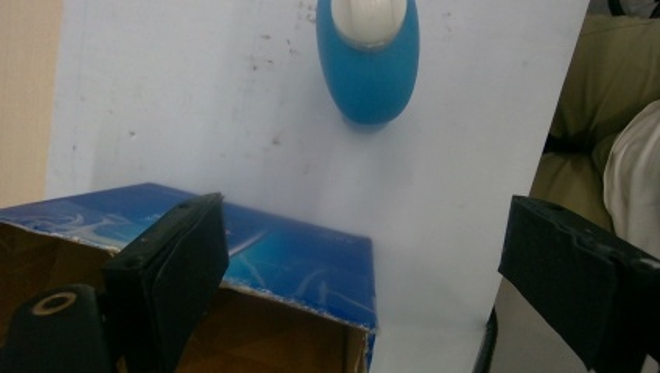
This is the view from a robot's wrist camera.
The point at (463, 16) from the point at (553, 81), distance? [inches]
4.2 inches

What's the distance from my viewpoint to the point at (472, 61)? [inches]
12.6 inches

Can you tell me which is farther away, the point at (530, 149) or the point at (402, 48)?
The point at (530, 149)

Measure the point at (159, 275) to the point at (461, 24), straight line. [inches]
13.5 inches

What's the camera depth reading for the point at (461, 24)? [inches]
12.4 inches

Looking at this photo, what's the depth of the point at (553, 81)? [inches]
12.5 inches

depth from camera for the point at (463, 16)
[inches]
12.4 inches

